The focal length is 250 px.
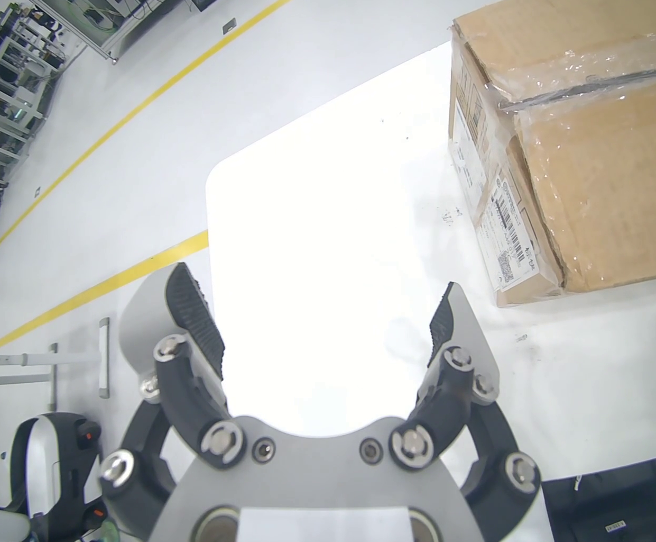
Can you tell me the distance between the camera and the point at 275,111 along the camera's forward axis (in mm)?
1352

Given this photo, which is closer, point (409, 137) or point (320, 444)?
point (320, 444)

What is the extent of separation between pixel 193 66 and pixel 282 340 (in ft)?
7.533

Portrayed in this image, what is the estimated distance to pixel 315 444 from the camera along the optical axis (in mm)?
61

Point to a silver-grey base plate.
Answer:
[313,482]

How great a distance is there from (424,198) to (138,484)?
0.382 m

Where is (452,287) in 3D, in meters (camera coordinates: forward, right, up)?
(0.111, 0.054, -0.007)

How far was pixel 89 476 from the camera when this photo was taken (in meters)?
1.167

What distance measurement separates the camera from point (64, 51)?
3141mm

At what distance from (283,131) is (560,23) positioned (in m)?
0.413

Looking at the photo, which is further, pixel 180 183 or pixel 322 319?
pixel 180 183

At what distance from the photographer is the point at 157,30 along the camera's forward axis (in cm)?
209.3

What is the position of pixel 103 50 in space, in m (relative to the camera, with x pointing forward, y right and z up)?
(2.153, -2.188, 2.157)

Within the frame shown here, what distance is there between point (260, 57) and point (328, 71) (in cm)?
54.4

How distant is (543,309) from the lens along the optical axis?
0.279 metres

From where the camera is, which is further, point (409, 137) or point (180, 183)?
point (180, 183)

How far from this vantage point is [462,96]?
0.234 metres

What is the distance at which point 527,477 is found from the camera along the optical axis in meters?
0.062
